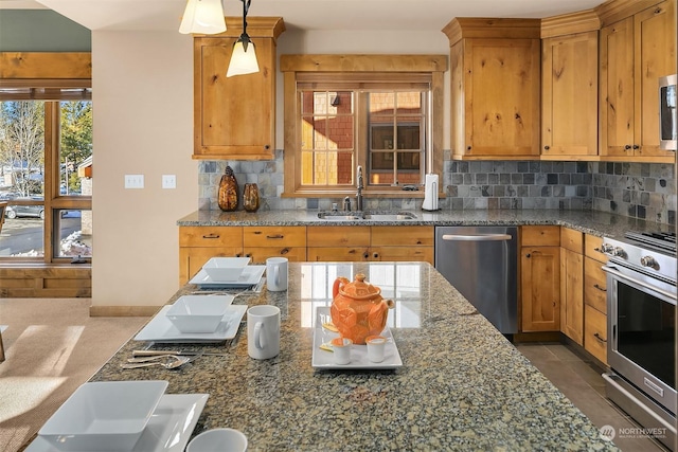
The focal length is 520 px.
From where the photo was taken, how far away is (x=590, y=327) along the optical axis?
3.28 metres

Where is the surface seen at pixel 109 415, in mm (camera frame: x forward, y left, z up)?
(941, 415, -343)

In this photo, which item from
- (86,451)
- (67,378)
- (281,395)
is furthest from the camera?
(67,378)

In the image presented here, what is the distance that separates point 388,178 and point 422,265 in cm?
224

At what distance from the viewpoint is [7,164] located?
5152mm

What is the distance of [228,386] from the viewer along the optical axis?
1.09m

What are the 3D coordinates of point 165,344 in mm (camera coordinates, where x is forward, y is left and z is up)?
(1347, 449, -307)

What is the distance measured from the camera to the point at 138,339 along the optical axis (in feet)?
4.44

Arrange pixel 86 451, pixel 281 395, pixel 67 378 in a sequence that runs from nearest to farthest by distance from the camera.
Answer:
pixel 86 451 → pixel 281 395 → pixel 67 378

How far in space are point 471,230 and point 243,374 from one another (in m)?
2.79

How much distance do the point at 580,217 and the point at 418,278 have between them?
2290 mm

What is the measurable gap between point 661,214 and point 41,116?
5.39 metres

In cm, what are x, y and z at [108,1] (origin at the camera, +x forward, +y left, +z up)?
(357, 158, 154)

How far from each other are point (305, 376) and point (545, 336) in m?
3.16

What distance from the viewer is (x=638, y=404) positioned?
8.55ft

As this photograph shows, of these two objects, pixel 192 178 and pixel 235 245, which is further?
pixel 192 178

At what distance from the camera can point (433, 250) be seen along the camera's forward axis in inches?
146

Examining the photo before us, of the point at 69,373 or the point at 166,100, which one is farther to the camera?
the point at 166,100

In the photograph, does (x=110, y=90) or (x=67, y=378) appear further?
(x=110, y=90)

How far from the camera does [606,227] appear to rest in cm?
329

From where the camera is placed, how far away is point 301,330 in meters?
1.45

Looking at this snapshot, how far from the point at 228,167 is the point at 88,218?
6.10ft

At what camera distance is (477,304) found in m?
3.72
